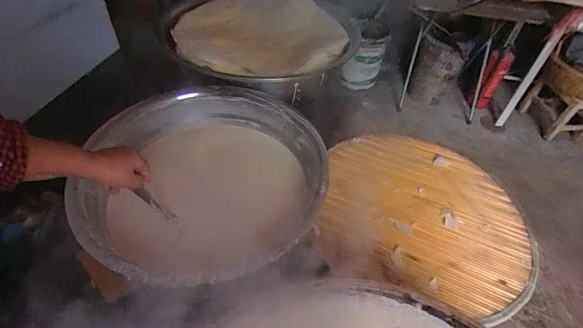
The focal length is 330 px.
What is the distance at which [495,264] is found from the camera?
77.5 centimetres

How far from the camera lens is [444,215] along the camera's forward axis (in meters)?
0.85

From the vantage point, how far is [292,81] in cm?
92.8

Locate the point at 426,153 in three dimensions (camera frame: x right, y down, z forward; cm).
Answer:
(42.0, -3.1, 101.0)

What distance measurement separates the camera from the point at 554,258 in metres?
1.57

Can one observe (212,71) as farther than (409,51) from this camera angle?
No

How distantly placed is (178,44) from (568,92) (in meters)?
1.97

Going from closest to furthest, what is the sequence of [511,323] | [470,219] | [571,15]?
[470,219] → [511,323] → [571,15]

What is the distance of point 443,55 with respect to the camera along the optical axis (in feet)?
5.87

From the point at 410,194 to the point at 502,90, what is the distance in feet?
5.29

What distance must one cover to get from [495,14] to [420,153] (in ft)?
3.58

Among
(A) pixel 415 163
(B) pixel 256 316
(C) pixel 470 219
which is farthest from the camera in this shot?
(A) pixel 415 163

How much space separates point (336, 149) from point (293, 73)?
261 millimetres

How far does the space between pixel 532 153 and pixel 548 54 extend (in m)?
0.51

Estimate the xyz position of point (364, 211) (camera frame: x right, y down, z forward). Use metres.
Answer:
(0.190, 0.123, 0.853)

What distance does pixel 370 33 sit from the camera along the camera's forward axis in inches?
71.06

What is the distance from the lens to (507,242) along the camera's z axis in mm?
817

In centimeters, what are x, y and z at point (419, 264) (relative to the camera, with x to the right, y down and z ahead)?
(29.8, 23.3, 75.8)

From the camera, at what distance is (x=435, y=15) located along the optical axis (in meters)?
1.64

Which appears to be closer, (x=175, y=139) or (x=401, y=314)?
(x=401, y=314)

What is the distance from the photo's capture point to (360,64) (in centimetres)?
194.8

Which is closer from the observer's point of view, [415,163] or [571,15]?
[415,163]

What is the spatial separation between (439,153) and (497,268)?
36.9 cm
